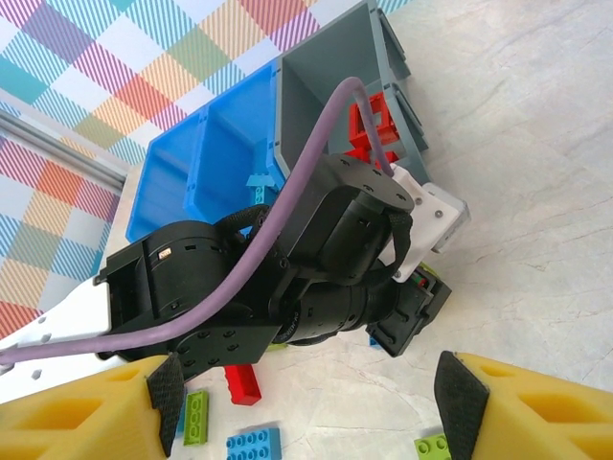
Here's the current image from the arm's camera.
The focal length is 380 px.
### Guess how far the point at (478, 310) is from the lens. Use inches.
Close to 13.9 inches.

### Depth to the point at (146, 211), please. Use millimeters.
Maybe 631 millimeters.

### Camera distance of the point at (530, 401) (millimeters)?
I'd estimate 69 millimeters.

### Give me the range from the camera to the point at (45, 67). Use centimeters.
About 72.8 centimeters.

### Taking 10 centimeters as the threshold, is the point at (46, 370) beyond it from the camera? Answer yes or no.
yes

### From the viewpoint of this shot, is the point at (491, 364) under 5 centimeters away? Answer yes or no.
no

